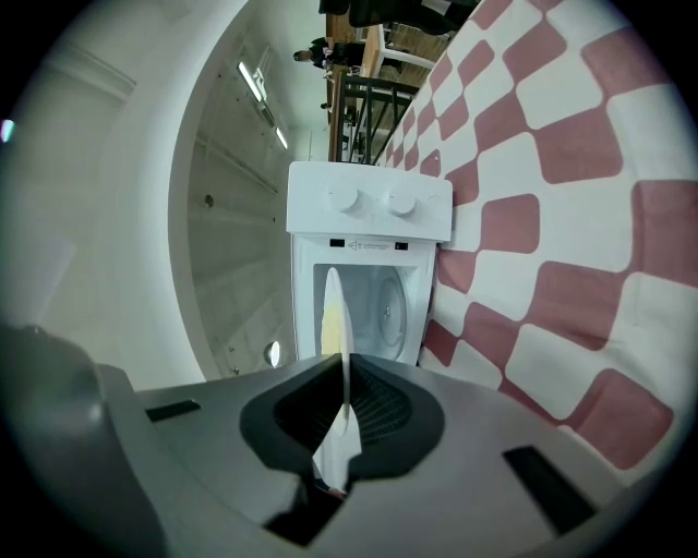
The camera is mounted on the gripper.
Identify the one closer to the camera: the spot at pixel column 409, row 241 or the spot at pixel column 244, row 141.
the spot at pixel column 409, row 241
Identify the one closer to the camera: the spot at pixel column 445, row 201 or the spot at pixel column 249, row 208.
the spot at pixel column 445, row 201
Identify the one closer to the camera: the spot at pixel column 483, row 249 or the spot at pixel column 445, row 239.
the spot at pixel column 483, row 249
